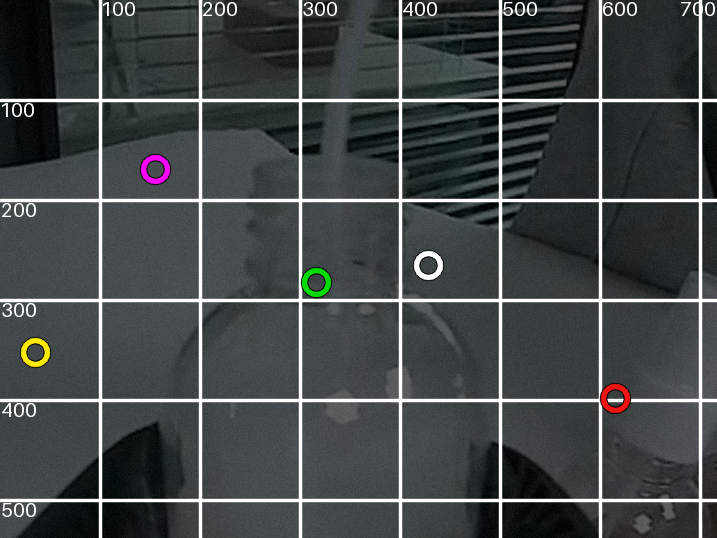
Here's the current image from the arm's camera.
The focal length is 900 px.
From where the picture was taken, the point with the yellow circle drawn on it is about 17.0 in away.
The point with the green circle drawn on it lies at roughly 4.6 in from the camera.
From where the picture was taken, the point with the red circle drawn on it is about 17.9 in away.
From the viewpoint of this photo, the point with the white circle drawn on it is 22.7 in away.
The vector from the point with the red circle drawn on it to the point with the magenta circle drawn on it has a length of 15.2 in.
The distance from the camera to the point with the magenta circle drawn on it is 26.8 in.
